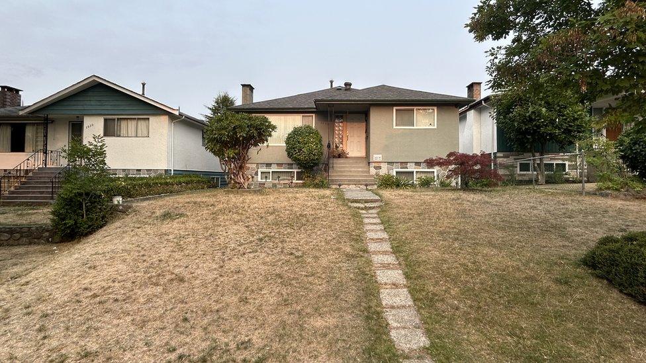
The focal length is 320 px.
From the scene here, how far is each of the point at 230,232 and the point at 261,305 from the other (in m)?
2.78

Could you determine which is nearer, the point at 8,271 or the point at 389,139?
the point at 8,271

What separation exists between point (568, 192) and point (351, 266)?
30.2 feet

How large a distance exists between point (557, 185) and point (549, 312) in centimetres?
1100

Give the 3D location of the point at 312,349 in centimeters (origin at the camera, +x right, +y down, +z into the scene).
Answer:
(-10, 163, 309)

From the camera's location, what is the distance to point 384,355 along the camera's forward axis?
297cm

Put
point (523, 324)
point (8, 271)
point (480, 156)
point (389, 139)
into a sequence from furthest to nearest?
point (389, 139) → point (480, 156) → point (8, 271) → point (523, 324)

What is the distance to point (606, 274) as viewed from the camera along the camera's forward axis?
13.4 feet

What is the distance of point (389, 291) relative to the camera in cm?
411

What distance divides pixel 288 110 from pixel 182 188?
19.1 ft

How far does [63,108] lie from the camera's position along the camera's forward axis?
1481 centimetres

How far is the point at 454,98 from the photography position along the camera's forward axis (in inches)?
543

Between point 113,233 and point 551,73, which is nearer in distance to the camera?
point 551,73

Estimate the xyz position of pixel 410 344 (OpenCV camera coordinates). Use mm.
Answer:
(861, 1605, 3127)

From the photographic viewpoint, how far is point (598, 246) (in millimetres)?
4555

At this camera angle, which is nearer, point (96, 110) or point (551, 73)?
point (551, 73)

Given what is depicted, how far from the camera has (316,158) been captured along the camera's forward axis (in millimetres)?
13555

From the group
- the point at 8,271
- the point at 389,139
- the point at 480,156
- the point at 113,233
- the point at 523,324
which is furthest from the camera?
the point at 389,139

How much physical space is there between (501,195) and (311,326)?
8546 millimetres

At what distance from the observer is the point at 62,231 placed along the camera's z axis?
7.46 m

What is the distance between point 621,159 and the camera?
9.89 metres

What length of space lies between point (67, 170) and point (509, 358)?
951 cm

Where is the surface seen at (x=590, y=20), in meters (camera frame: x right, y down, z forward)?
(3.36, -2.03, 4.01)
